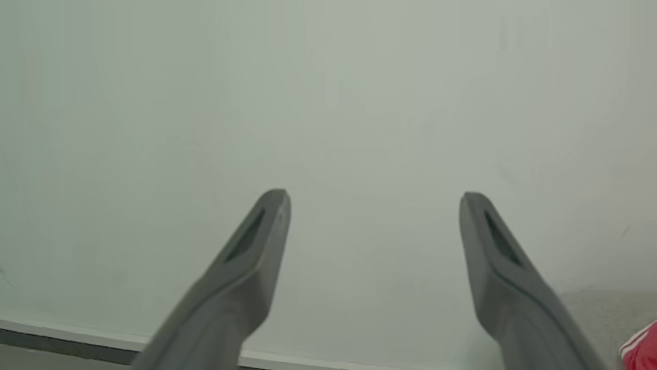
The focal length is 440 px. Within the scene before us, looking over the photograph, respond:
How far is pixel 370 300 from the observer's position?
68.6 centimetres

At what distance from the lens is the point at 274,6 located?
56.0 centimetres

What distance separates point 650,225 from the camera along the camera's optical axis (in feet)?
1.712

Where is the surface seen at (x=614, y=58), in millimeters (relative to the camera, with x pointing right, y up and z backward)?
(337, 151, -467)

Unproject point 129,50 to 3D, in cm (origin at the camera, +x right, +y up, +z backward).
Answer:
(-28.2, 19.1, -63.8)

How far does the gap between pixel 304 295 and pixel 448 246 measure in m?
0.252

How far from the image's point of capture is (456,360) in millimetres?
685

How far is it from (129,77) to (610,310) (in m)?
0.686

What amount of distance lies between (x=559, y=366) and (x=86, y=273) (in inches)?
35.53

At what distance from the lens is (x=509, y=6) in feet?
1.581

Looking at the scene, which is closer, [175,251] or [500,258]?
[500,258]

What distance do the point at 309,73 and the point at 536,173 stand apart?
0.330 m

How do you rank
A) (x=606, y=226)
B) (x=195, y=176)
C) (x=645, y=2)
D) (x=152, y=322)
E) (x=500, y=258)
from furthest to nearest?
(x=152, y=322)
(x=195, y=176)
(x=606, y=226)
(x=645, y=2)
(x=500, y=258)

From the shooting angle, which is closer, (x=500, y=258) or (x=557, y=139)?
(x=500, y=258)

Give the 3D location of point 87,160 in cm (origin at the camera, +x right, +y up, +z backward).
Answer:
(-38.3, 4.0, -72.8)

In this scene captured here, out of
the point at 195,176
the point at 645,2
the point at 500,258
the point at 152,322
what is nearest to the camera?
the point at 500,258

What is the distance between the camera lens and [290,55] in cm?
57.7

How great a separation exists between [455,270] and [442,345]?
5.69 inches

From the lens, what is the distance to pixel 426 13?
1.676 feet

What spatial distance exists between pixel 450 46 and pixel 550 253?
319mm

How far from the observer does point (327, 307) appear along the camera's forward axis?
2.341ft

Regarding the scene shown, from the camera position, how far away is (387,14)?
52.4 cm

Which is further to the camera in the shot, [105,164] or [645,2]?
[105,164]
